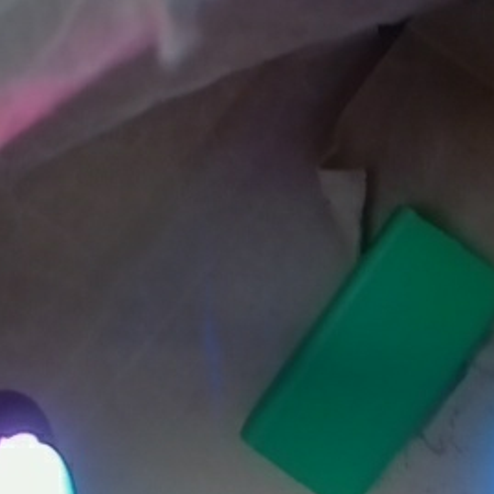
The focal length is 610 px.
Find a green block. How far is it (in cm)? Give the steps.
Location: (417, 305)
Endpoints: (295, 479), (462, 246)
Size in pixels = sqrt((462 - 295)^2 + (479 - 246)^2) = 287 px
True size: about 6.0 cm
Depth = focal length * true size / size in pixels = 610 * 6.0 / 287 = 12.8 cm
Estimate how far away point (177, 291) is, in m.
0.146
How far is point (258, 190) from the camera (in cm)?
14.7
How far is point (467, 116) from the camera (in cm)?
14.4
